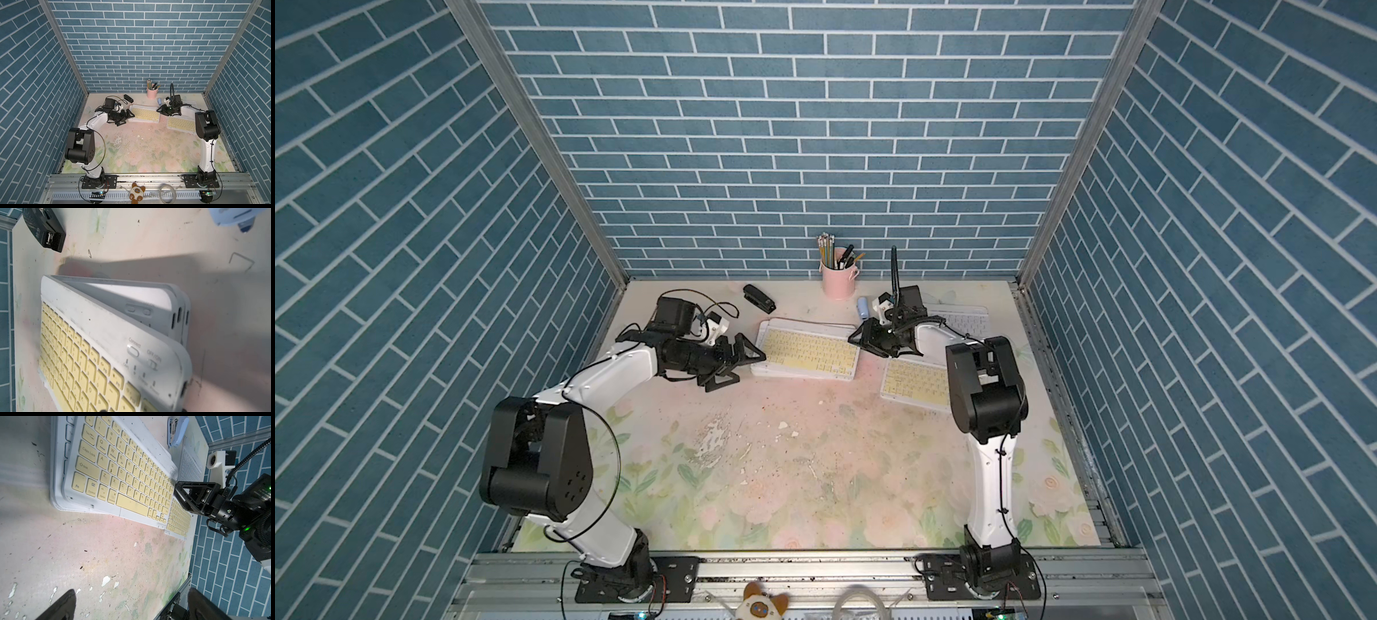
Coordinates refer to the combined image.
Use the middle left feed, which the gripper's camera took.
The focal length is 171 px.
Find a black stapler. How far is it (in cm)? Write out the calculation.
Pixel: (44, 226)
Endpoints: (31, 232), (56, 217)
Size in the image = sqrt((56 - 31)^2 + (232 - 217)^2) = 29 px
True size ≈ 4.6 cm
Depth = focal length * true size / size in the image = 171 * 4.6 / 29 = 27.1 cm
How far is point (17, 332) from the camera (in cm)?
53.8
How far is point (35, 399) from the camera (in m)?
0.415
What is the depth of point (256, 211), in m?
0.083
